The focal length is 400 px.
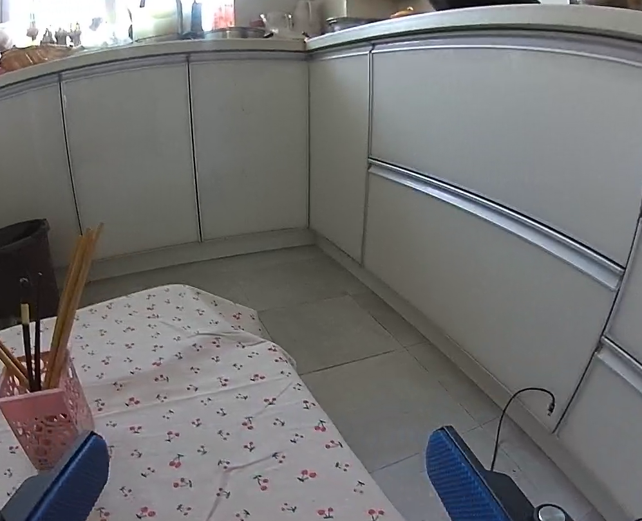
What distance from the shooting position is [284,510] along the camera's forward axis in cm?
28.5

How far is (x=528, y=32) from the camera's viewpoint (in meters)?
0.513

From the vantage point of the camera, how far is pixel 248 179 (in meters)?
1.319

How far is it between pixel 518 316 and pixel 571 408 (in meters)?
0.195

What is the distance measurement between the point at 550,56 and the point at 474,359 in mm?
607

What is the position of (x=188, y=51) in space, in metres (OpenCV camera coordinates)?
(-0.378, -0.664, 1.060)

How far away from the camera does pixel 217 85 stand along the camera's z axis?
1.149 m

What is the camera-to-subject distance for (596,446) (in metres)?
0.487

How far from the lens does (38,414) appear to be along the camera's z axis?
0.264 meters

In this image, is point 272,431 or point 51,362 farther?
point 272,431

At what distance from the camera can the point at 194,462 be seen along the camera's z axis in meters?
0.323

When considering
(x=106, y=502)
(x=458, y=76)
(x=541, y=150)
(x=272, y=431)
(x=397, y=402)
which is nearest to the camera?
(x=106, y=502)

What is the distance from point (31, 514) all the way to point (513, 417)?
84.5 centimetres

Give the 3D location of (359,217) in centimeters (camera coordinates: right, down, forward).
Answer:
(11.3, -12.5, 114.9)

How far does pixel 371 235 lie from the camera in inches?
43.56

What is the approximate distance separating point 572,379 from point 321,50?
112.2 cm

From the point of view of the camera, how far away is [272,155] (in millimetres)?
1319

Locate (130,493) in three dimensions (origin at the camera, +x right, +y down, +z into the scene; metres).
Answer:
(-0.168, 0.206, 0.280)

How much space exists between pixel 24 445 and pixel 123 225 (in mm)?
1026

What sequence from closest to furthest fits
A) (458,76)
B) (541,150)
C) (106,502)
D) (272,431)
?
(106,502) → (272,431) → (541,150) → (458,76)

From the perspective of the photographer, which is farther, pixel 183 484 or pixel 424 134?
pixel 424 134

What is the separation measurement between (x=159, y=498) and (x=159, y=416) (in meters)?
0.108

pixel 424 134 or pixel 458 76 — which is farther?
pixel 424 134
